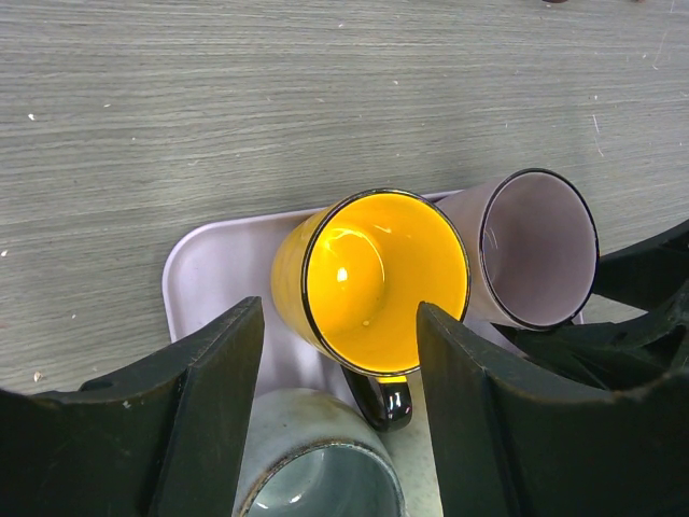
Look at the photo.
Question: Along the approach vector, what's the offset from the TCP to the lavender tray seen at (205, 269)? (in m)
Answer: 0.070

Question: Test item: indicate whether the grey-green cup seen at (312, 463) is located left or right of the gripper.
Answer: left

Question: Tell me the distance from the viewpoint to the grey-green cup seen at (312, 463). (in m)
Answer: 0.242

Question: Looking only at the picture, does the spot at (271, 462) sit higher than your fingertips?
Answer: no

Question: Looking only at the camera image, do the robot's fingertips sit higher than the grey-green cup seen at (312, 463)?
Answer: yes

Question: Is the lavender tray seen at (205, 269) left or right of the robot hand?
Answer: left

